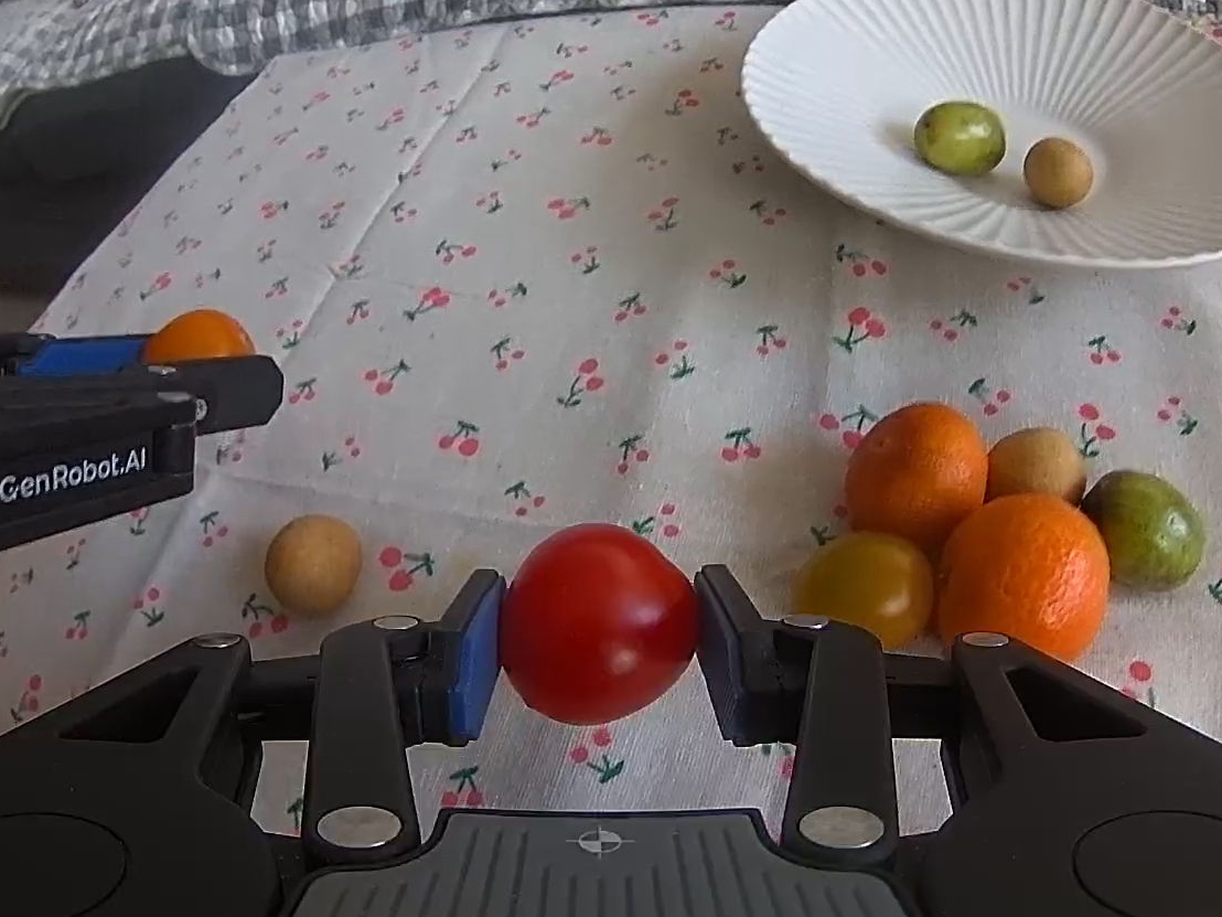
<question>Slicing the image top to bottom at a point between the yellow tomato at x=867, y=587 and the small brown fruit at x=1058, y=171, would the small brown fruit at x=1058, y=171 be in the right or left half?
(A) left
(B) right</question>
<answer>(B)</answer>
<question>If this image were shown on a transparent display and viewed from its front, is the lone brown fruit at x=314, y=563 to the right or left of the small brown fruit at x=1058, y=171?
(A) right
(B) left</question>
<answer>(B)</answer>
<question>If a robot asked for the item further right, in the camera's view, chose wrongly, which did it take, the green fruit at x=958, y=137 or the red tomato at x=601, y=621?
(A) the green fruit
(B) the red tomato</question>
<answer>(B)</answer>
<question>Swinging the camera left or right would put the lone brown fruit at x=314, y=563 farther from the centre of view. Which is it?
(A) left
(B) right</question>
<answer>(B)</answer>
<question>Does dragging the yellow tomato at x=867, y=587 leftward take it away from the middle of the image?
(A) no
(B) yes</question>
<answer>(A)</answer>
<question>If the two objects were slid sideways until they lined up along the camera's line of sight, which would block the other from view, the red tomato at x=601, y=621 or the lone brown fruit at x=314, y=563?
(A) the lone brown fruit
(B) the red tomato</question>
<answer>(B)</answer>
